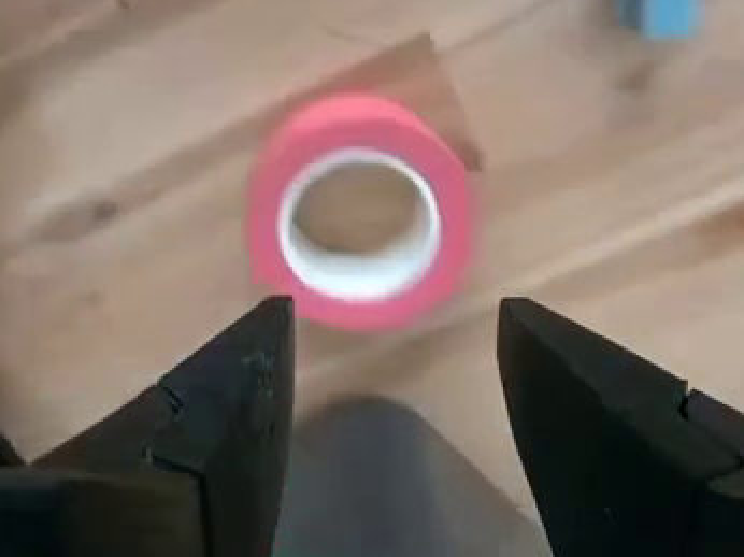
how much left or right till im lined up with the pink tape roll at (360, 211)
Should be 0.2 centimetres to the left.
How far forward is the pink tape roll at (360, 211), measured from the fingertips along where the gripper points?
I'd say 10.4 centimetres.
